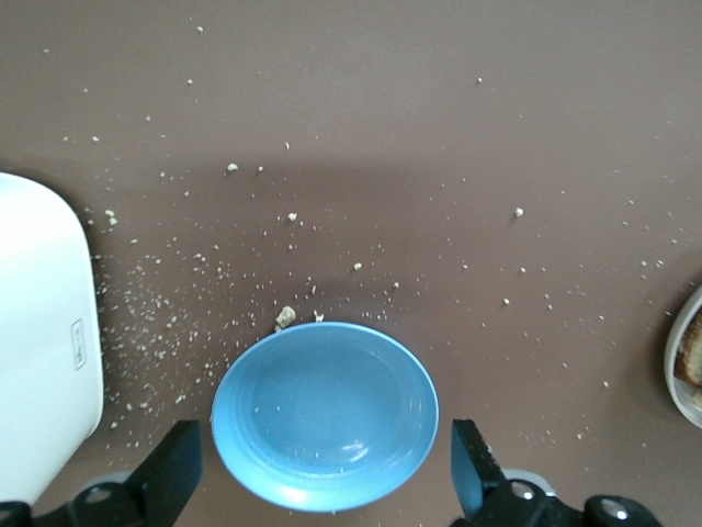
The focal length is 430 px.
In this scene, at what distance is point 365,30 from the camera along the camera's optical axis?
0.977ft

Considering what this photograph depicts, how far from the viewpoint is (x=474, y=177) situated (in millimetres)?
337

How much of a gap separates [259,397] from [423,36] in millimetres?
320

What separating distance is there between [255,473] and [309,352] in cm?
13.3

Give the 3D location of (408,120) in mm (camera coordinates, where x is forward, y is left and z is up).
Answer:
(319, -41, 111)

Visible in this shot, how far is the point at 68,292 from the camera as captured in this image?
292 mm

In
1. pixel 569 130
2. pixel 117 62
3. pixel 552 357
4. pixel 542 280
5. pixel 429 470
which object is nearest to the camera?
pixel 117 62

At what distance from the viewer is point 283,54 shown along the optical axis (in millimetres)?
298

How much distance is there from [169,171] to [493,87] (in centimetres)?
25.0

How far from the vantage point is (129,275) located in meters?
0.339

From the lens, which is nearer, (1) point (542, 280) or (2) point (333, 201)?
(2) point (333, 201)

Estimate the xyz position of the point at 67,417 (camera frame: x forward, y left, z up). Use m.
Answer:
(0.303, 0.206, -0.107)

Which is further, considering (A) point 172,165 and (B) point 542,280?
(B) point 542,280

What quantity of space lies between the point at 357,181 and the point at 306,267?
80 mm

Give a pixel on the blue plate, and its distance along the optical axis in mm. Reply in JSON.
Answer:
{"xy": [324, 415], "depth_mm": 391}

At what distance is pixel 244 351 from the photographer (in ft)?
1.211

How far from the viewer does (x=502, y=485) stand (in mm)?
105

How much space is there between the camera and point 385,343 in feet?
1.151
